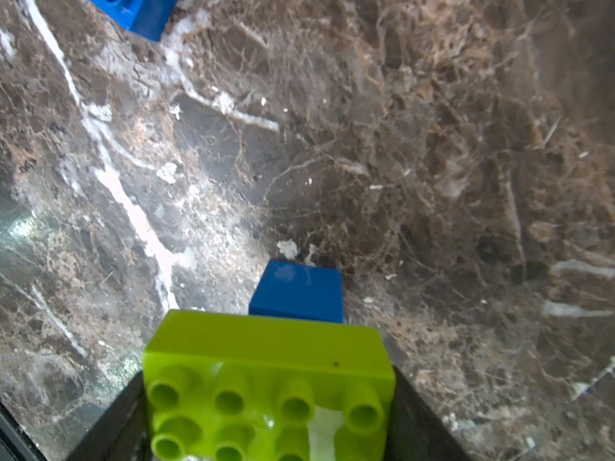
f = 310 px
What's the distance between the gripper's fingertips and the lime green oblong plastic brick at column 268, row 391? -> 0.018 meters, roughly.
